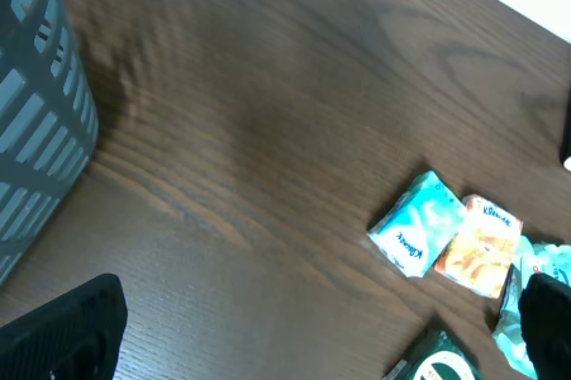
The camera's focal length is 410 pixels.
In this image, the depth of the grey slatted basket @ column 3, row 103 is roughly 0.156 meters.
Aiming the tool tip at the grey slatted basket without moving forward requires 0.120 meters to the left and 0.021 meters up.
